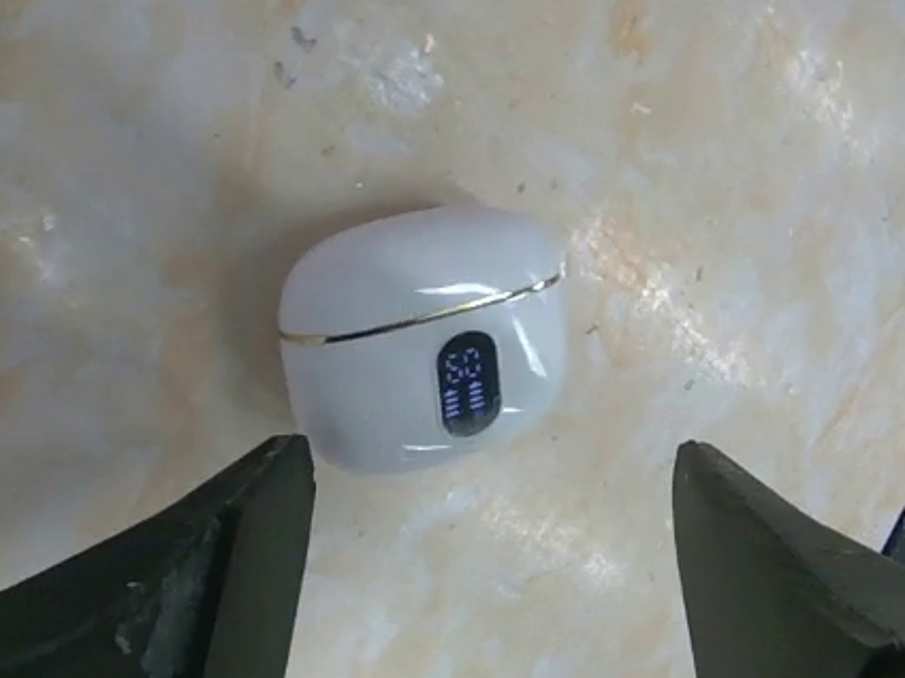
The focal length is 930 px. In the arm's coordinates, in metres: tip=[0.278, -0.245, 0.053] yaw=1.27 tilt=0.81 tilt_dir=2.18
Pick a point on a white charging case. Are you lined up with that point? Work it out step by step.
White charging case: pixel (421, 299)
Going straight down, the gripper lands at: (443, 442)
Error right in the picture ≈ -0.004 m
Error up in the picture ≈ 0.026 m
Picture right, in the arm's axes = (cos(yaw), sin(yaw)) = (cos(1.27), sin(1.27)) = (0.296, 0.955)
Picture up, in the arm's axes = (-sin(yaw), cos(yaw)) = (-0.955, 0.296)
Move = error right × picture right + error up × picture up = -0.004 × (0.296, 0.955) + 0.026 × (-0.955, 0.296) = (-0.026, 0.004) m
Target = tip + move = (0.278, -0.245) + (-0.026, 0.004) = (0.252, -0.241) m
Distance to move = √((-0.026)² + 0.004²) = 0.026 m
Lined up (within 0.02 m)? 0.026 ≥ 0.02, so no
